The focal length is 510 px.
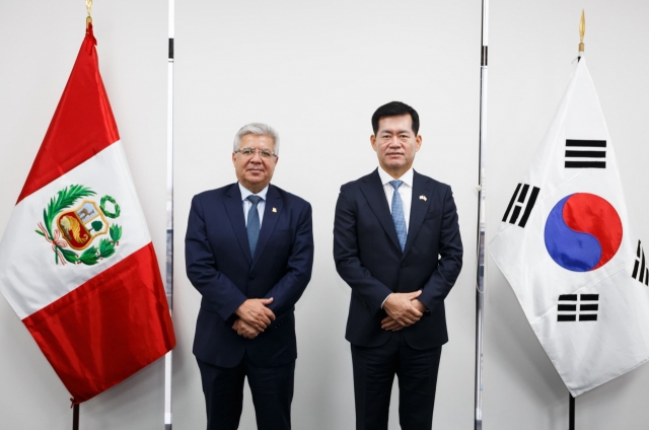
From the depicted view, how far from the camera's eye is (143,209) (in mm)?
2895

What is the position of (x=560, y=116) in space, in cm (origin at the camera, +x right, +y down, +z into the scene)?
(122, -51, 267)

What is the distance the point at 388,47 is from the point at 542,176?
3.59ft

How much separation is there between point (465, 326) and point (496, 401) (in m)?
0.47

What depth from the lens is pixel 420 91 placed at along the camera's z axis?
9.52 ft

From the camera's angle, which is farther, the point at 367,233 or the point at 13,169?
the point at 13,169

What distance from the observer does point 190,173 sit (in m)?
2.88

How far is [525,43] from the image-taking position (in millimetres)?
2928

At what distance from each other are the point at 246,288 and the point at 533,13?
223cm

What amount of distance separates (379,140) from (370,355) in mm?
929

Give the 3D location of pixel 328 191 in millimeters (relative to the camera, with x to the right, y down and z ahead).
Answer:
(20, -135, 2904)

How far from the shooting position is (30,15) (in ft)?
9.32

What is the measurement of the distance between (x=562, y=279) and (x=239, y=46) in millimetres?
2126

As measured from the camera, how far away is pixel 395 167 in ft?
7.38

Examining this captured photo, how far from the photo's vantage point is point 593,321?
2.63 m

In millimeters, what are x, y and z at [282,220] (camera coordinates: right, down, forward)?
(-185, 25, 2266)

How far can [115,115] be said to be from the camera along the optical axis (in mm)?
2865

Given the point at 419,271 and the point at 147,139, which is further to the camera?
the point at 147,139

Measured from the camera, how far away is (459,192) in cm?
292

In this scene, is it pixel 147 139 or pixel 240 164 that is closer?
pixel 240 164

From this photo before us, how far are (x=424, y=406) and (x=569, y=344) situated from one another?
937 millimetres
